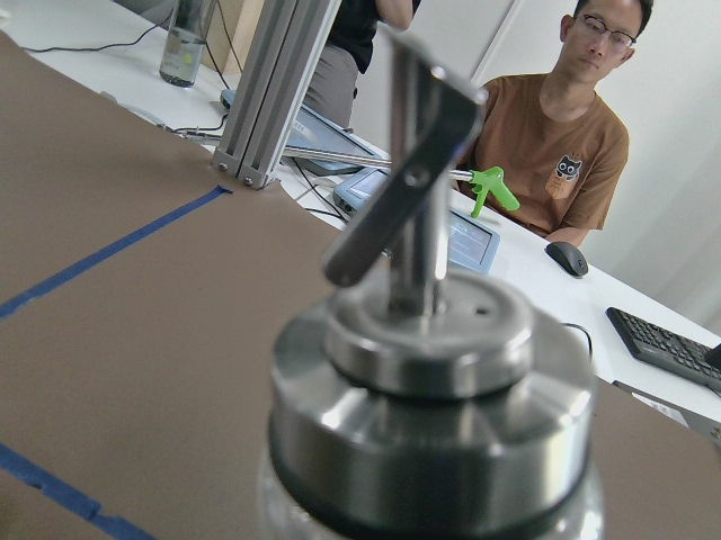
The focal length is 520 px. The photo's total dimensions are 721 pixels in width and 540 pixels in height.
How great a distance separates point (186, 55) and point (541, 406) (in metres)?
1.064

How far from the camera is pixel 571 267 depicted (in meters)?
1.119

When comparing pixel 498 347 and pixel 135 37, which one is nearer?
pixel 498 347

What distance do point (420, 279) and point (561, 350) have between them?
47 mm

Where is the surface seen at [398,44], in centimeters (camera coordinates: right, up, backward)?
(0.8, 5.1, -12.0)

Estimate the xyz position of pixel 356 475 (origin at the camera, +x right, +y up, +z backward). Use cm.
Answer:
(-0.1, -4.7, -11.8)

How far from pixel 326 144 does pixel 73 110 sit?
20.70 inches

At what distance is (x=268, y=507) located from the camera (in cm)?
14.2

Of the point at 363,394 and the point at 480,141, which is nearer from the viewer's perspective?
the point at 363,394

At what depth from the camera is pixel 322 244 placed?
55.6 cm

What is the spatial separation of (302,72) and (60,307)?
12.21 inches

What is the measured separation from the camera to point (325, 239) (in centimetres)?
56.7

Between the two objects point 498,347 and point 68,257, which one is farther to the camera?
point 68,257

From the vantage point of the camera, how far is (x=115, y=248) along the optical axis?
411 millimetres

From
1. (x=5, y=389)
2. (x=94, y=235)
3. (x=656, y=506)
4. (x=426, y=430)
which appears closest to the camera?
(x=426, y=430)

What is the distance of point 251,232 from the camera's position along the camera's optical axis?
20.23 inches

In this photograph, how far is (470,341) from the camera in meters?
0.125

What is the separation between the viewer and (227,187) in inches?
21.99

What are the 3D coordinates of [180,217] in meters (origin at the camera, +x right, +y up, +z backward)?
(-0.168, 0.047, -0.484)

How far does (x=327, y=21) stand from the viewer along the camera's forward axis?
1.617ft

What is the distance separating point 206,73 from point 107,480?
105.7 centimetres

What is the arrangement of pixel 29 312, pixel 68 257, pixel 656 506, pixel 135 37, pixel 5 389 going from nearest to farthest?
1. pixel 5 389
2. pixel 29 312
3. pixel 68 257
4. pixel 656 506
5. pixel 135 37

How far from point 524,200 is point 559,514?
4.728ft
